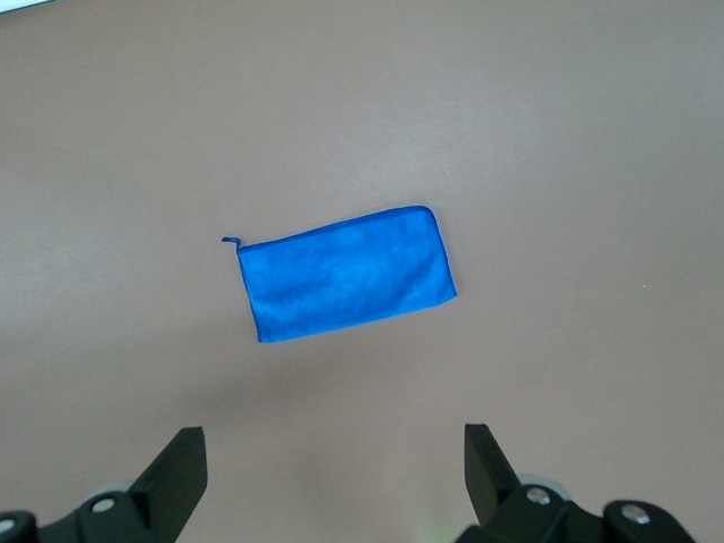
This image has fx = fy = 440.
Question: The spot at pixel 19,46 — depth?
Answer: 61.5 centimetres

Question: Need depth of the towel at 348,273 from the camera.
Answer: 64.4 centimetres

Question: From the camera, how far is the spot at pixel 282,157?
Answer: 62.7 centimetres

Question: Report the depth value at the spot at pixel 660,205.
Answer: 62.5 centimetres

